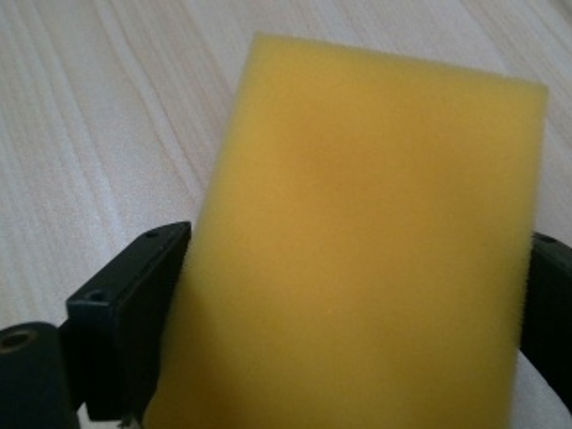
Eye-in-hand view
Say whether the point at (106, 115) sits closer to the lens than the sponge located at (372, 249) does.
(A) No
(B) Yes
A
